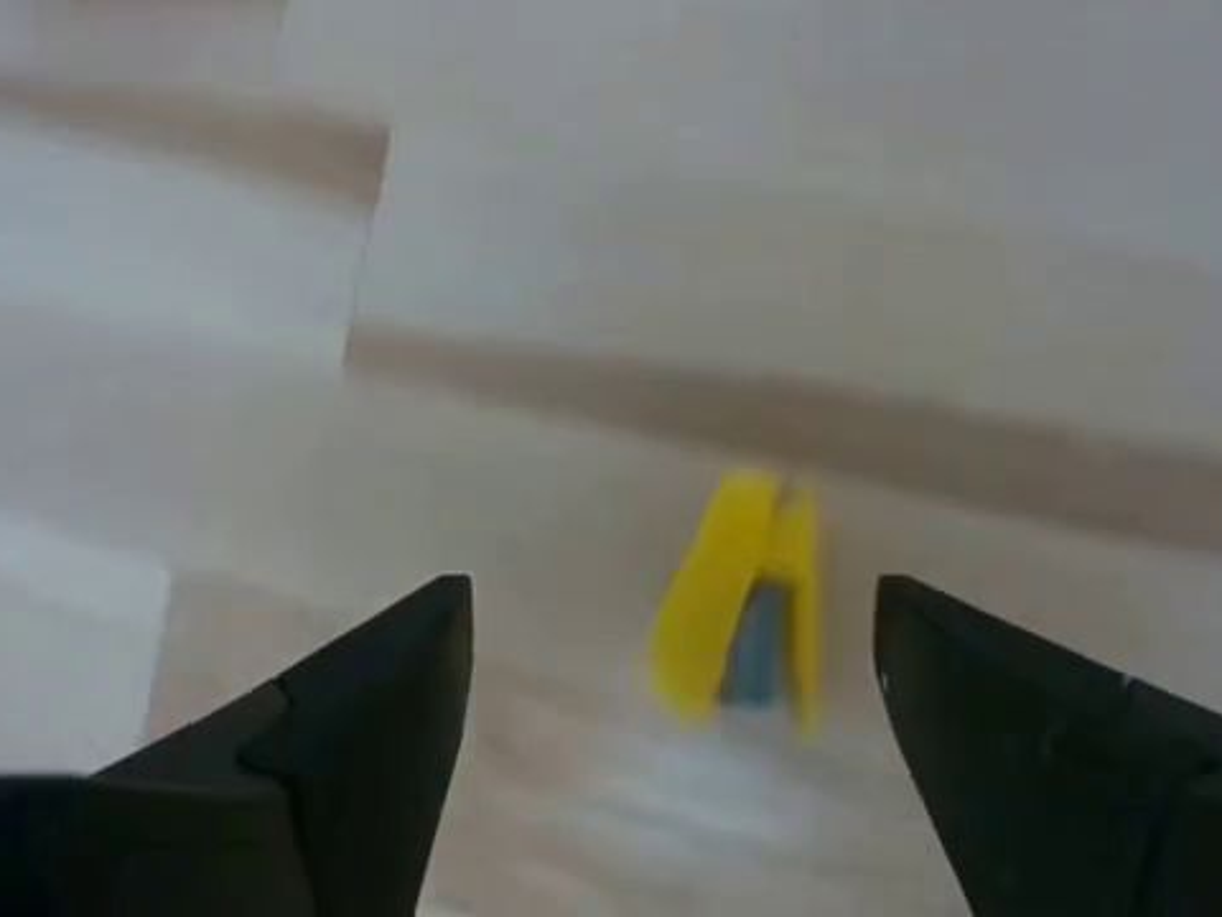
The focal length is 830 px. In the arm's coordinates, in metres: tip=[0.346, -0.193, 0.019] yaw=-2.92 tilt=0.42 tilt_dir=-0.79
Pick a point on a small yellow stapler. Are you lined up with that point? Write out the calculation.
Small yellow stapler: pixel (739, 607)
Going straight down, the gripper lands at: (694, 593)
Offset right in the picture ≈ 0.006 m
Offset up in the picture ≈ -0.002 m
Picture right, in the arm's axes = (cos(yaw), sin(yaw)) = (cos(-2.92), sin(-2.92)) = (-0.976, -0.220)
Picture up, in the arm's axes = (-sin(yaw), cos(yaw)) = (0.220, -0.976)
Move = offset right × picture right + offset up × picture up = 0.006 × (-0.976, -0.220) + (-0.002) × (0.220, -0.976) = (-0.006, 0.001) m
Target = tip + move = (0.346, -0.193) + (-0.006, 0.001) = (0.340, -0.192) m
Length of the move = √((-0.006)² + 0.001²) = 0.006 m
Lined up (within 0.02 m)? 0.006 < 0.02, so yes
